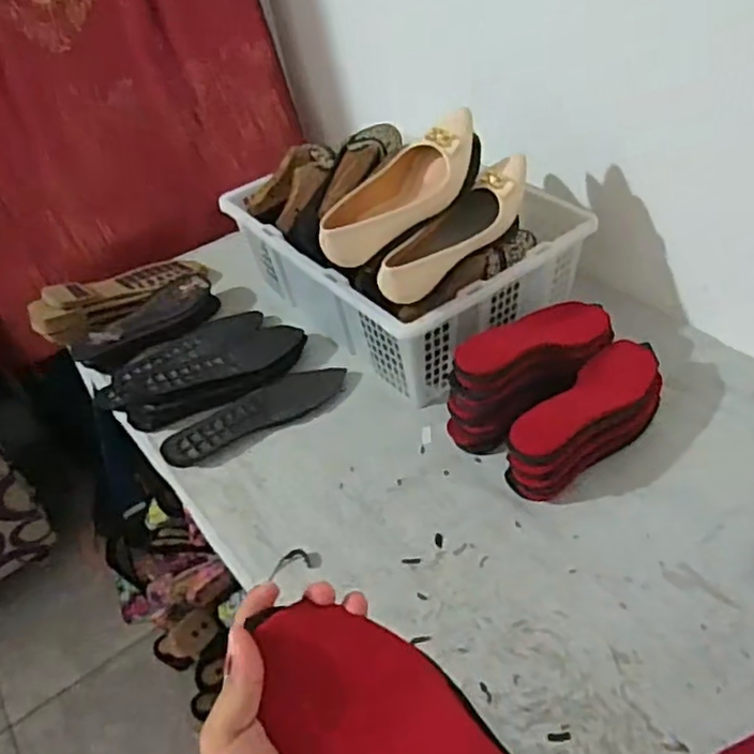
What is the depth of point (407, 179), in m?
0.775
